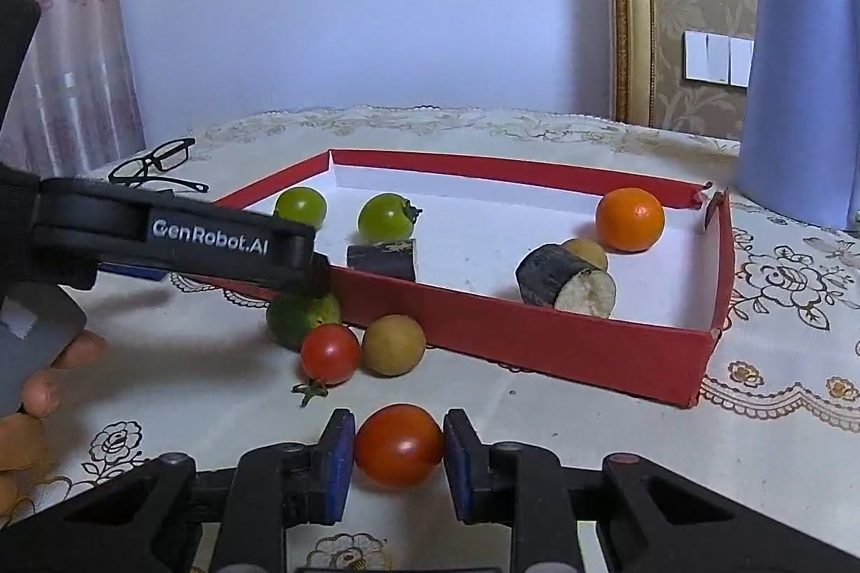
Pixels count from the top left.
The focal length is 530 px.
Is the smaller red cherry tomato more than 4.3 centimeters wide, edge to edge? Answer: No.
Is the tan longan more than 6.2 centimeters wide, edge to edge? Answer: No.
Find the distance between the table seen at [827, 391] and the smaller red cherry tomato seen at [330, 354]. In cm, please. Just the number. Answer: 22.2
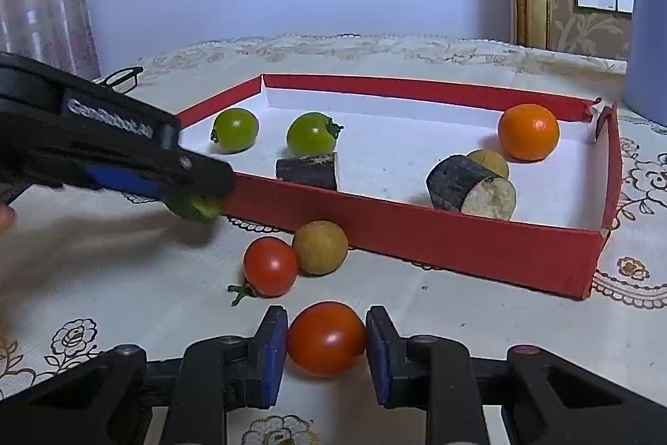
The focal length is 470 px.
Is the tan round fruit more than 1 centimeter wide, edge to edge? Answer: Yes.
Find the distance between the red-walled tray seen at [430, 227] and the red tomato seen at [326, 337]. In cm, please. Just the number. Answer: 9.5
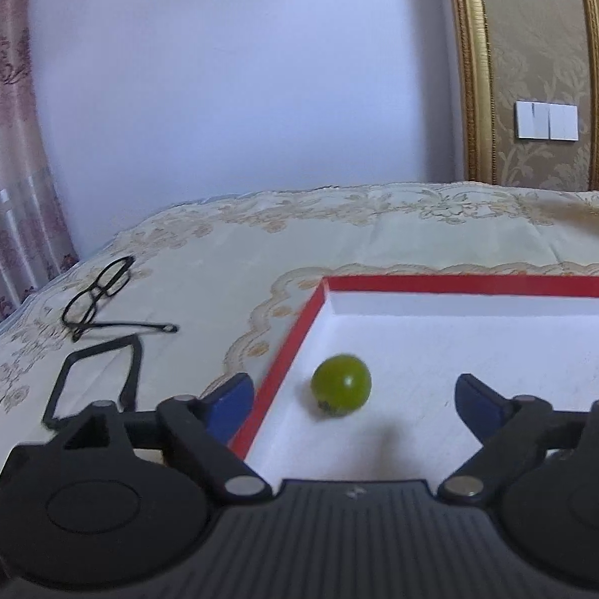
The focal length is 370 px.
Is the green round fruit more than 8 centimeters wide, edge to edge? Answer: No.
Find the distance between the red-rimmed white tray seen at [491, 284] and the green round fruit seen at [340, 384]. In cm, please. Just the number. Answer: 14.1
